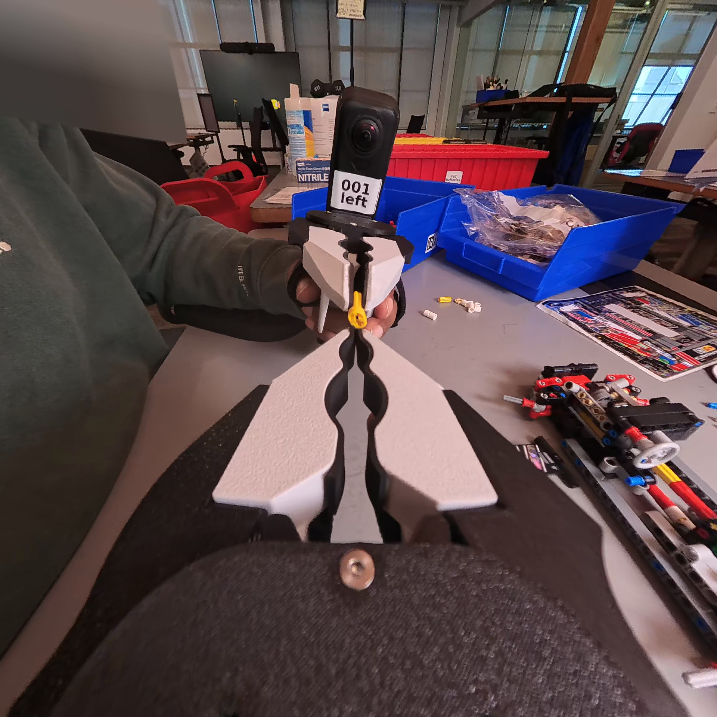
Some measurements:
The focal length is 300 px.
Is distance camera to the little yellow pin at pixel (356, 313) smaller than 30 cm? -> Yes.
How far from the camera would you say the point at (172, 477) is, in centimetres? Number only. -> 6.8
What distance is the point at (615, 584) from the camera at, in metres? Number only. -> 0.165
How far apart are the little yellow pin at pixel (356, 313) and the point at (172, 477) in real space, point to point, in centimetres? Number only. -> 9.4
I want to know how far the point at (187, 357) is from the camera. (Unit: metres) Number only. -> 0.320
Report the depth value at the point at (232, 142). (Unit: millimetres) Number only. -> 4456
